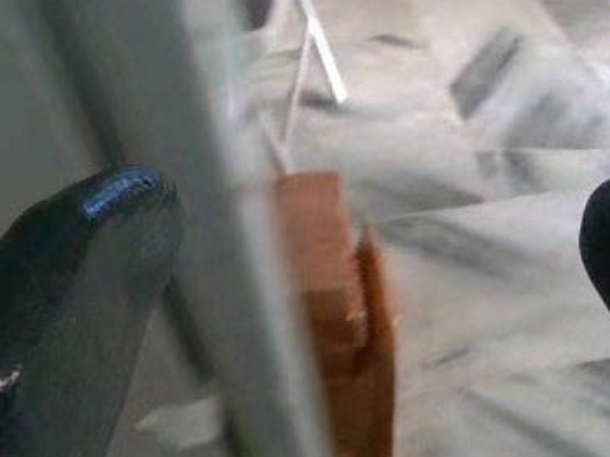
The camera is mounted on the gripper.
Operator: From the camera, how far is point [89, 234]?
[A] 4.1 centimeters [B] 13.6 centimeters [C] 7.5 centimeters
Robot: C
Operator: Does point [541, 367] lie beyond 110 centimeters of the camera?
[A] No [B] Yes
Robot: A
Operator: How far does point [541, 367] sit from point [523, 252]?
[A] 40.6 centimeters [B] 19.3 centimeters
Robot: B
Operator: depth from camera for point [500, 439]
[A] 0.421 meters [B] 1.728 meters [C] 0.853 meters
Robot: C
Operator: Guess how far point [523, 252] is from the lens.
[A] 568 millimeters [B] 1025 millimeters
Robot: B
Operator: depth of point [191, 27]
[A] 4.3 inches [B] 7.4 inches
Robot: B
